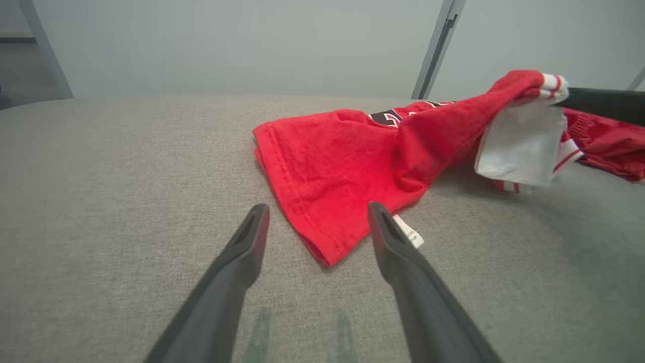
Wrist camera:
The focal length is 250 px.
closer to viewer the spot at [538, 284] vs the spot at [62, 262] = The spot at [62, 262].
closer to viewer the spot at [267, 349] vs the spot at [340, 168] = The spot at [267, 349].
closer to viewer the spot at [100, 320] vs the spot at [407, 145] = The spot at [100, 320].
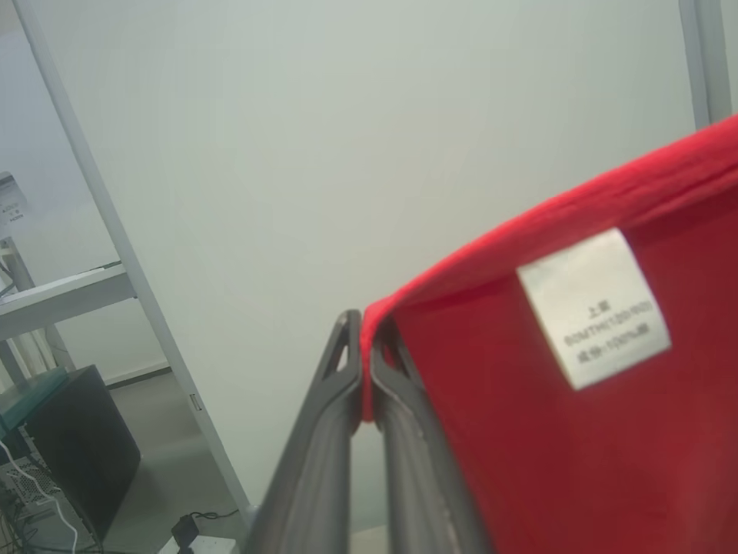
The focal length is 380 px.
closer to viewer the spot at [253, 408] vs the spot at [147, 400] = The spot at [253, 408].
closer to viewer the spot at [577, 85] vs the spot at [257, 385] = The spot at [577, 85].
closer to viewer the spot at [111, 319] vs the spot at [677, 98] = The spot at [677, 98].
